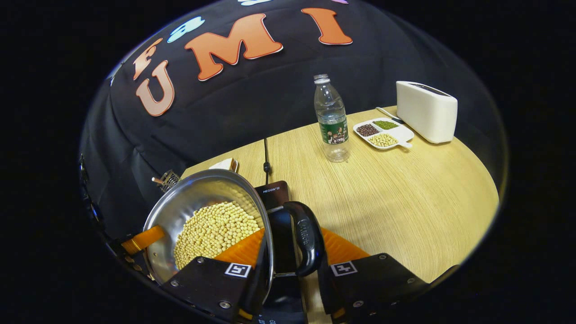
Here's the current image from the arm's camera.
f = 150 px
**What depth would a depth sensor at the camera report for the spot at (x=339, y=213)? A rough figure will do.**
Approximately 25 centimeters.

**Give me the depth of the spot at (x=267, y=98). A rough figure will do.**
Its depth is about 54 centimeters.

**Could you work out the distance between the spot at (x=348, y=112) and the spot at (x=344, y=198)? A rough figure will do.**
About 53 centimeters.

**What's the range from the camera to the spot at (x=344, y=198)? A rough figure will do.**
That's 27 centimeters.

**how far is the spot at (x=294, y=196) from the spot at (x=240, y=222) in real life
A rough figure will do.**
Roughly 15 centimeters.

